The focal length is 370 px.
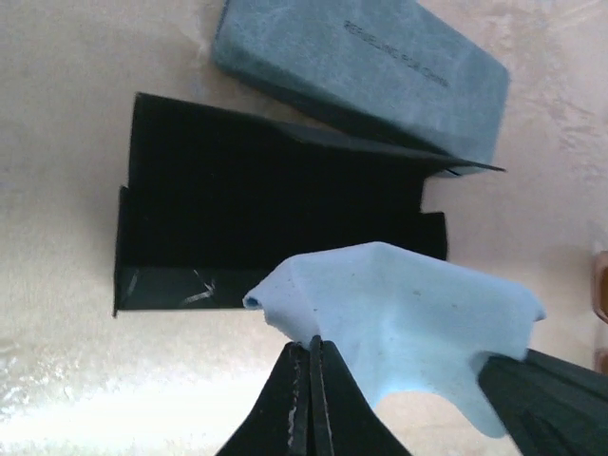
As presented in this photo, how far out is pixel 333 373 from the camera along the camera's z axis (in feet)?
0.237

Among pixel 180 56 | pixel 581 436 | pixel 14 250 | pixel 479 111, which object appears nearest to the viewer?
pixel 581 436

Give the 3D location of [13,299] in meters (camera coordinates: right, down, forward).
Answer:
(-0.117, 0.028, 0.147)

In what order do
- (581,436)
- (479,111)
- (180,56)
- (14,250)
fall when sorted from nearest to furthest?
(581,436) < (14,250) < (180,56) < (479,111)

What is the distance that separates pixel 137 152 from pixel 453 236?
0.197 metres

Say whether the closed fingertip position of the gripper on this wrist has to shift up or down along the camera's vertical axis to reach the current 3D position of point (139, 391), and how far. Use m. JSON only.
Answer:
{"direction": "down", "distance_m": 0.041}

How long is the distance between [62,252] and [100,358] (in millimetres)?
49

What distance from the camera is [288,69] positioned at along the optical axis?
157mm

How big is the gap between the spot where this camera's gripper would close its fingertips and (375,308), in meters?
0.028

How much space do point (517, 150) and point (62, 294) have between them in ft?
0.972

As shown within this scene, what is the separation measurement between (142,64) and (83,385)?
142 mm

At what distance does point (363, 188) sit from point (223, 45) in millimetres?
101

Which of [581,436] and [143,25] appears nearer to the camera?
[581,436]

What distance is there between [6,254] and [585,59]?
41.2cm

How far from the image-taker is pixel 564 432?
10.3cm

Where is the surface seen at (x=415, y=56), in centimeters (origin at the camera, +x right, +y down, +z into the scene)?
(5.5, -8.6, 18.4)

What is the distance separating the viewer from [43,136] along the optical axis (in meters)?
0.148

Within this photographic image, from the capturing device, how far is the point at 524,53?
0.888ft

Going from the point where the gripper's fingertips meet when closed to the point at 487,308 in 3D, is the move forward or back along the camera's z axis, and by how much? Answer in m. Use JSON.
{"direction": "forward", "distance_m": 0.033}

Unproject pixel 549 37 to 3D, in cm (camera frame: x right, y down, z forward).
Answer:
(18.8, -14.7, 28.2)

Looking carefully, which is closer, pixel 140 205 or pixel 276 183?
pixel 140 205

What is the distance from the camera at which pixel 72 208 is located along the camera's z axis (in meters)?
0.154

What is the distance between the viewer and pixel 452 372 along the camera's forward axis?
0.436 ft

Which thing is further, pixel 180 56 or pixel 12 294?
pixel 180 56

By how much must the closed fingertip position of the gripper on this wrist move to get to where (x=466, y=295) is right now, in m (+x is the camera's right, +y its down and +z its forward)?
(0.053, -0.011, 0.029)

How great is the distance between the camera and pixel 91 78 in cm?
15.5

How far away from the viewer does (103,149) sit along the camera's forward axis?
0.158m
